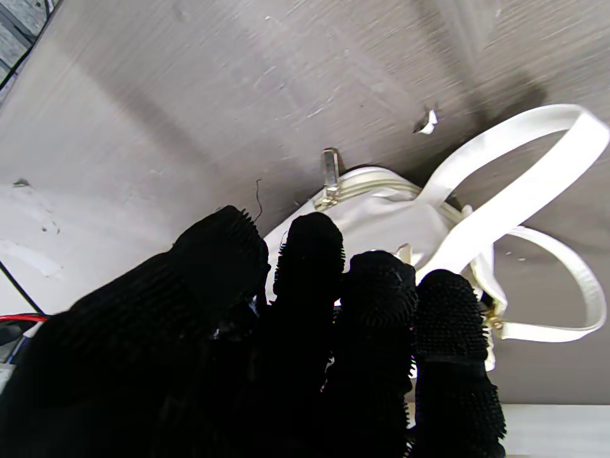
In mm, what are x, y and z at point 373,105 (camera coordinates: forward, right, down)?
(223, 41, -76)

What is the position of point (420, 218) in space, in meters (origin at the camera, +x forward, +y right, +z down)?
(0.232, 0.072, -0.006)

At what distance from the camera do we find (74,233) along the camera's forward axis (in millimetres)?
406

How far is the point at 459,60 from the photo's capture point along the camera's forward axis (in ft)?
0.648

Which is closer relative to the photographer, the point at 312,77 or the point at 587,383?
the point at 312,77

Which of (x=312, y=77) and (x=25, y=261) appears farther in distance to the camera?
(x=25, y=261)

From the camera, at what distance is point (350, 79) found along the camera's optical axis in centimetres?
21.3

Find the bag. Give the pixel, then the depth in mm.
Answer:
(374, 212), 247 mm

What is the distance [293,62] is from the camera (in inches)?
8.22

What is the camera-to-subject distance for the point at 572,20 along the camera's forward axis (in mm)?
178

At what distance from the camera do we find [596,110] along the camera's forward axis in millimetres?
207

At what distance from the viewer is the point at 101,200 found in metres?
0.344

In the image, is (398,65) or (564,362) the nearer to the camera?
(398,65)

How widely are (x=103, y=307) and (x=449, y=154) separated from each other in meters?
0.233

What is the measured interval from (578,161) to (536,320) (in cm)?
26.4

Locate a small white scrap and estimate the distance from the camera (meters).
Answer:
[429,123], 0.225 meters

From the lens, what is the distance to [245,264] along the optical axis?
8.9 cm

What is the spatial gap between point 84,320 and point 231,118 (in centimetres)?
20.9

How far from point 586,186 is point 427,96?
0.406 ft
